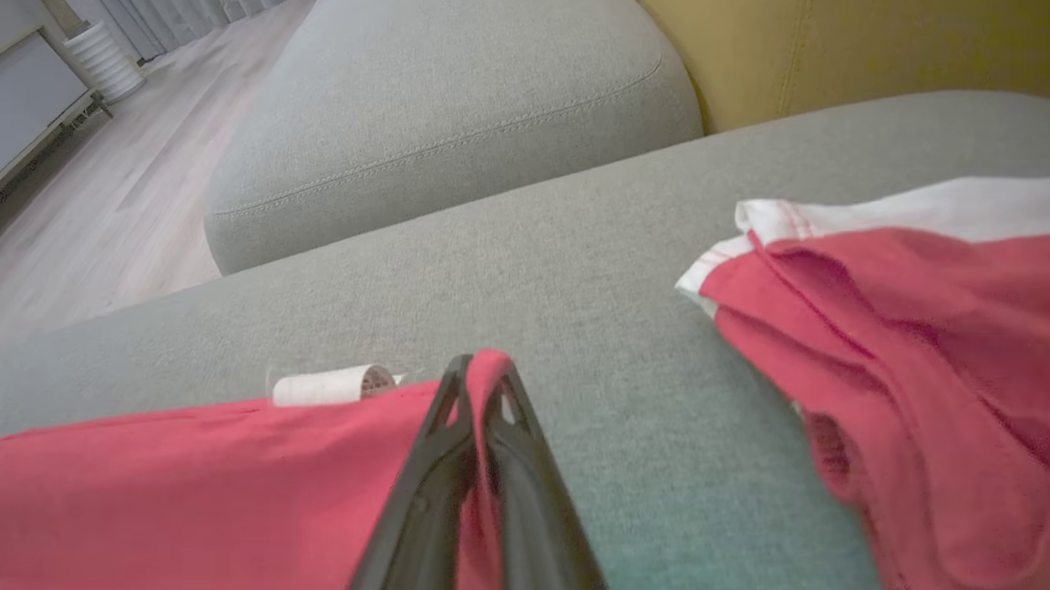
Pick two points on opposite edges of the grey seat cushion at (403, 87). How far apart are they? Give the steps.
Physical span ≈ 48.2 cm
Opposite edges: (237, 136), (647, 16)
Apparent span = sqrt((647 - 237)^2 + (136 - 16)^2) = 427 px
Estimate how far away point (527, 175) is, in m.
0.43
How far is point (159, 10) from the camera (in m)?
2.96
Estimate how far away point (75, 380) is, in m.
0.29
